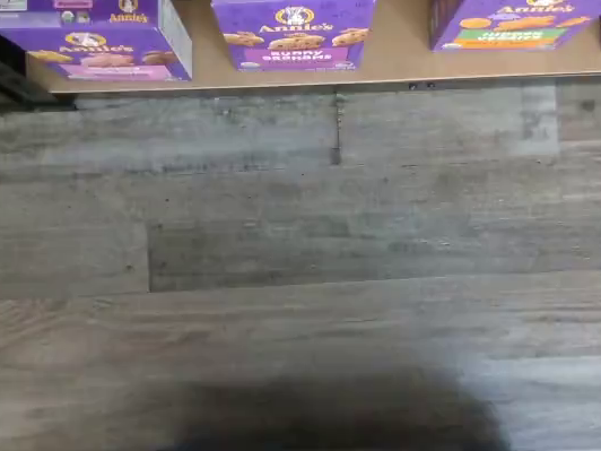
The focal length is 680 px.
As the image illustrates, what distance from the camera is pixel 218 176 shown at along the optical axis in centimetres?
83.4

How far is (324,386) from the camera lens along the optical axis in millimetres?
814

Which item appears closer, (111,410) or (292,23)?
(292,23)

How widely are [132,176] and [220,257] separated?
5.79 inches

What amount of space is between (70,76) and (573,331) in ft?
2.104

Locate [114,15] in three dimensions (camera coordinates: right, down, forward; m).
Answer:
(-0.154, -0.174, 0.570)

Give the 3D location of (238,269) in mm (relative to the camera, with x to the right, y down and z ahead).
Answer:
(-75, 54, 825)

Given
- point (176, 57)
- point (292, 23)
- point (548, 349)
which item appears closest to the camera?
point (292, 23)

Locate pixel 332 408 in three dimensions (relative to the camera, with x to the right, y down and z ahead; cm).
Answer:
(3.9, 21.9, 81.2)

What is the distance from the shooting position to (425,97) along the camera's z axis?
839 millimetres

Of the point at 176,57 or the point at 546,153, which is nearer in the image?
the point at 176,57

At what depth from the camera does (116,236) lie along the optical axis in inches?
32.72

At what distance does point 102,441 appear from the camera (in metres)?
0.814

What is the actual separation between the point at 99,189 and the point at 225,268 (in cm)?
18.3

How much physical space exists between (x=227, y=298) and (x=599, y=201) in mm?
461

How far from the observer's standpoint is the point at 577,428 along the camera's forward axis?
80.7cm

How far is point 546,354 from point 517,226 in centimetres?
15.5

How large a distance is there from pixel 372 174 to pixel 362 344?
0.206 m

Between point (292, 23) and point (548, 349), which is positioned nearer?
point (292, 23)

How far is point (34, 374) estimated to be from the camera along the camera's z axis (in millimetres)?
821

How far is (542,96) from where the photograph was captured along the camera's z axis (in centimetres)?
83.6

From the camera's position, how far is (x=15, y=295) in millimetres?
828

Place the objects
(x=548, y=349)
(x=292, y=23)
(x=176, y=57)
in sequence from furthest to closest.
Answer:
1. (x=548, y=349)
2. (x=176, y=57)
3. (x=292, y=23)
